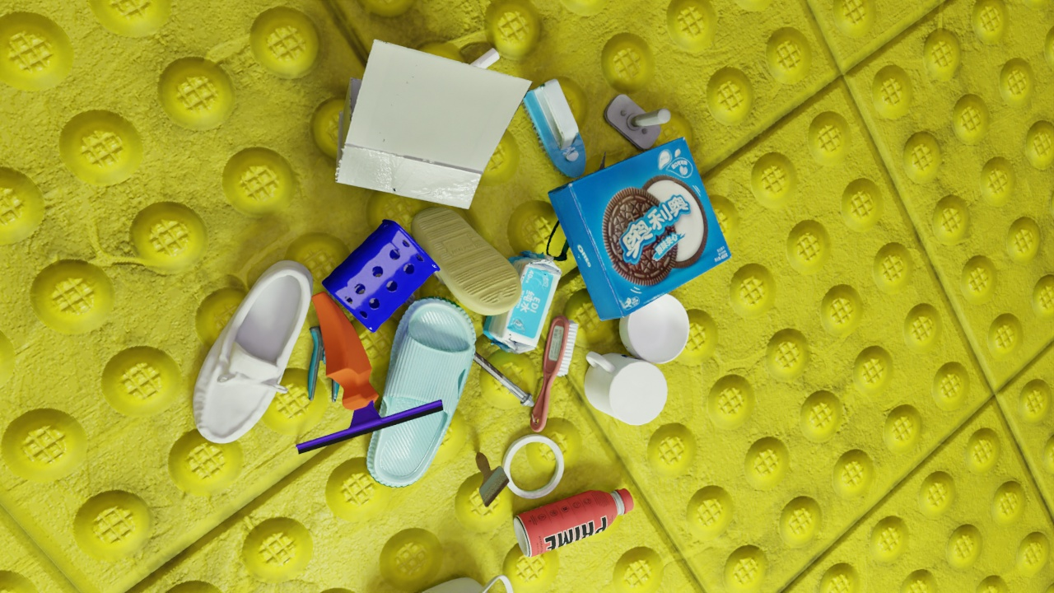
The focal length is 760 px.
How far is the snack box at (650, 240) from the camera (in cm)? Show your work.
Edge pixels: (574, 257), (710, 201)
True span: about 20.9 cm
Apparent span = sqrt((710 - 574)^2 + (257 - 201)^2) = 147 px
Distance = focal length * true span / apparent span = 760 * 20.9 / 147 = 108.1 cm
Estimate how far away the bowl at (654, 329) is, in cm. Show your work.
Edge pixels: (626, 348), (687, 314)
True span: about 10.5 cm
Apparent span = sqrt((687 - 626)^2 + (348 - 314)^2) = 70 px
Distance = focal length * true span / apparent span = 760 * 10.5 / 70 = 114.0 cm
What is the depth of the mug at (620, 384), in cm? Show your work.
Edge pixels: (583, 388), (667, 388)
True span: about 12.2 cm
Apparent span = 667 - 583 = 84 px
Distance = focal length * true span / apparent span = 760 * 12.2 / 84 = 110.4 cm
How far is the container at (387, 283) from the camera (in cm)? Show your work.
Edge pixels: (346, 310), (415, 241)
True span: about 12.1 cm
Apparent span = sqrt((415 - 346)^2 + (310 - 241)^2) = 98 px
Distance = focal length * true span / apparent span = 760 * 12.1 / 98 = 93.8 cm
